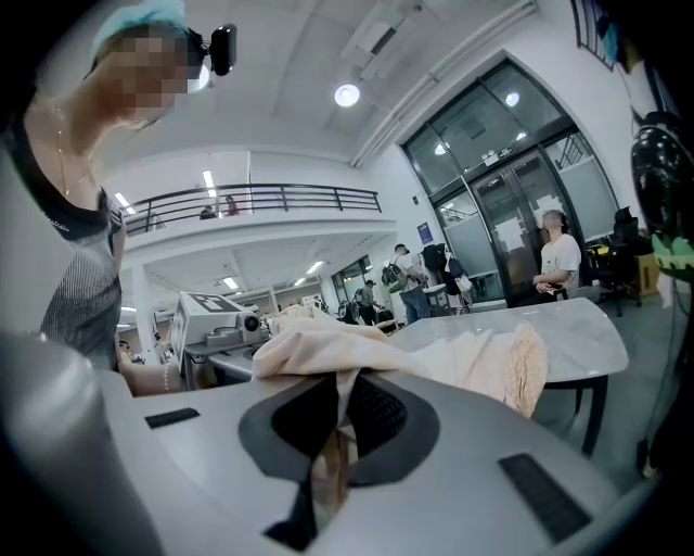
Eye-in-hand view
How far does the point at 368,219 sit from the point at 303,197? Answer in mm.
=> Around 1485 mm
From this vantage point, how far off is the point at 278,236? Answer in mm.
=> Around 2564 mm
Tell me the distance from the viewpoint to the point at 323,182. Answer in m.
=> Around 3.516 m
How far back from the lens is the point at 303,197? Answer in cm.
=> Around 313.6 cm
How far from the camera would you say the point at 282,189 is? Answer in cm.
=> Around 291.3 cm
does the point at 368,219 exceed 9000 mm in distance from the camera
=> No
